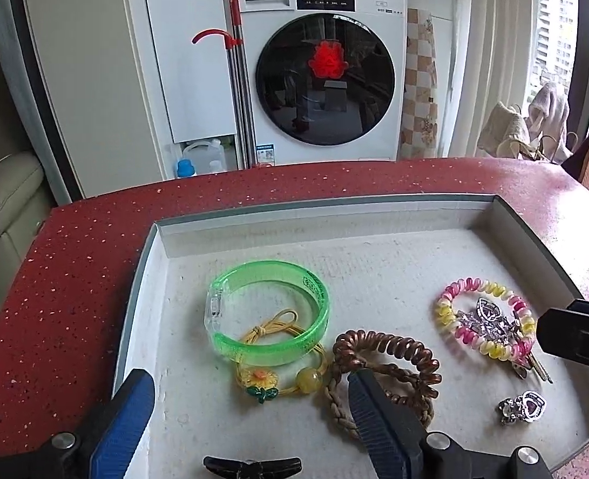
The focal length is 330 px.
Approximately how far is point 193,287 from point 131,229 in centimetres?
11.2

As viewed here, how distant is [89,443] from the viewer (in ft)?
0.19

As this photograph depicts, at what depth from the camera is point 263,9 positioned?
0.87m

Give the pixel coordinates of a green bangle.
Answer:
[269,312]

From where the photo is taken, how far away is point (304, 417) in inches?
5.86

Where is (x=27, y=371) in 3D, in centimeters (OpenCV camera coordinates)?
(-18.5, 8.6, 16.2)

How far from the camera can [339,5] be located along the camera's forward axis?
0.90 metres

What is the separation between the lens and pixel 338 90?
1.09 m

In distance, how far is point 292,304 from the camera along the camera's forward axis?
206 mm

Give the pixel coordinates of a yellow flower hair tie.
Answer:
[280,379]

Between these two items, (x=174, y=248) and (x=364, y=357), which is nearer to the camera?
(x=364, y=357)

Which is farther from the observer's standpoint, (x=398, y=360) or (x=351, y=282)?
(x=351, y=282)

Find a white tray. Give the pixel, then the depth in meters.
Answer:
(150,328), 0.181 meters

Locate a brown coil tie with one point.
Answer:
(383, 355)

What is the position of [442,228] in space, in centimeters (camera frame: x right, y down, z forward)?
(12.9, -1.3, 27.1)

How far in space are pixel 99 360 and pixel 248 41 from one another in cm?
104.1

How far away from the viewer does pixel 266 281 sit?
0.731ft

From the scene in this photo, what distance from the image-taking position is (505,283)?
22.1 centimetres

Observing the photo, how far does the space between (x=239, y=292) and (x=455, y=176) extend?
11.57 inches

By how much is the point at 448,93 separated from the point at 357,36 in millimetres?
583

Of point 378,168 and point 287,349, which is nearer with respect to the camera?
point 287,349

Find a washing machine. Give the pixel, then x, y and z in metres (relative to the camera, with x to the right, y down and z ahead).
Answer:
[323,80], at (0.113, -0.553, 1.061)
